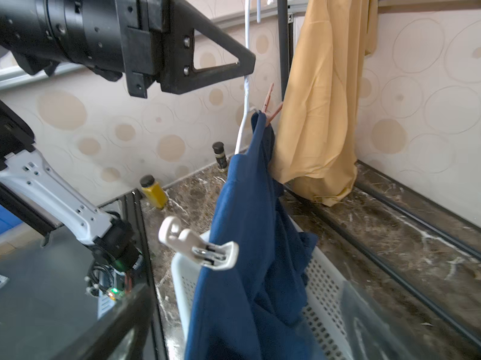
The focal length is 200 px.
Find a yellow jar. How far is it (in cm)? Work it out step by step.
Location: (151, 189)
Edges: (143, 177), (164, 206)
Apparent size = sqrt((164 - 143)^2 + (206 - 177)^2) = 36 px
Actual size: about 11.5 cm
Distance = focal length * actual size / apparent size = 200 * 11.5 / 36 = 63.9 cm
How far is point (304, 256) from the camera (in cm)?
35.0
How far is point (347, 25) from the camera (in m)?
0.264
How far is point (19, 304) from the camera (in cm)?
51.6
